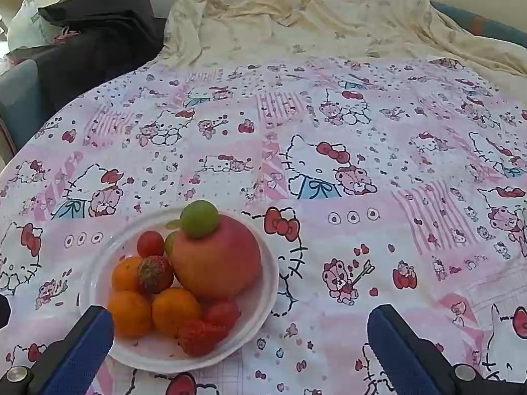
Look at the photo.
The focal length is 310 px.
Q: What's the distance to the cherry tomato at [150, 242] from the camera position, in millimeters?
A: 322 millimeters
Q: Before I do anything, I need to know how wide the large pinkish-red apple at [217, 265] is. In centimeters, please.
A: 7.9 centimeters
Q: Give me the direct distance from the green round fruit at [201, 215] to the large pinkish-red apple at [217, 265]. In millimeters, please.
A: 44 millimeters
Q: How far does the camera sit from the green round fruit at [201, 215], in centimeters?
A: 25.3 centimeters
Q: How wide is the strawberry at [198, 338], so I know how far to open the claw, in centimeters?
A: 3.2 centimeters
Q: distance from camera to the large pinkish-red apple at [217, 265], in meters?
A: 0.254 meters
